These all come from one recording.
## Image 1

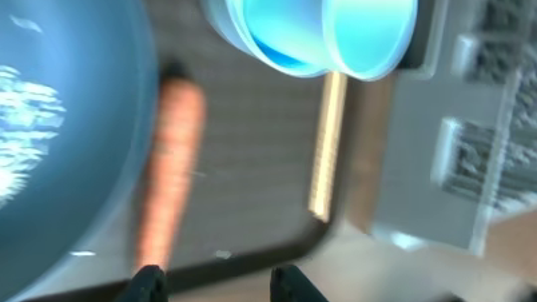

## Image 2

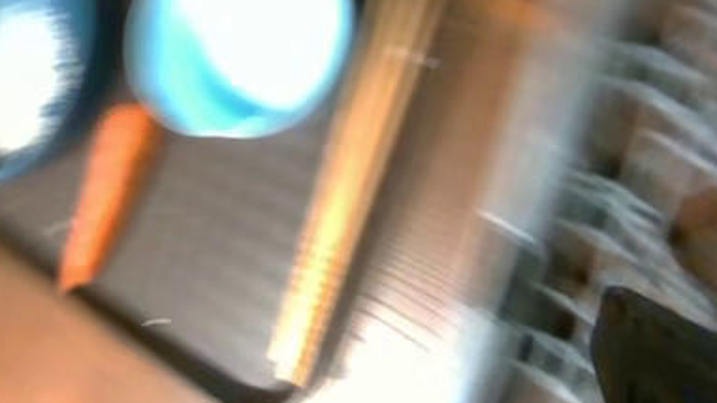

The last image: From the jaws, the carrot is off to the left as seen in the photo.
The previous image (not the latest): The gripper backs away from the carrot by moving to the right.
